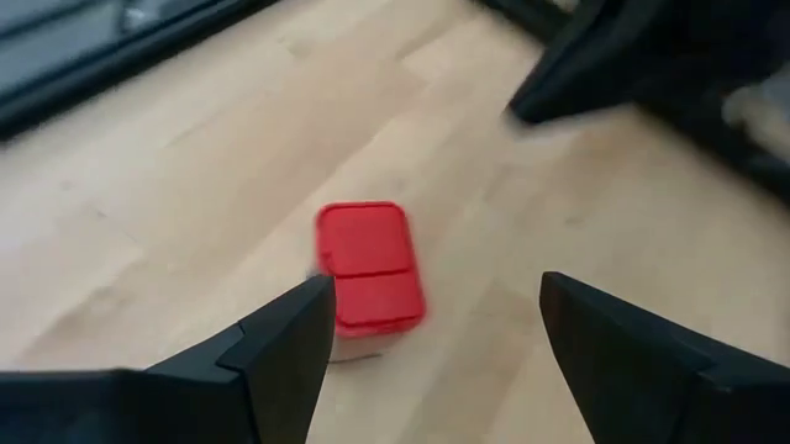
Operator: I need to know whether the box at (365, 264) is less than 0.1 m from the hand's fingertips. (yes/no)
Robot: yes
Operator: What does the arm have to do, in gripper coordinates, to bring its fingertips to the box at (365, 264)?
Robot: 0.025 m left / 0.024 m down / 0.071 m forward
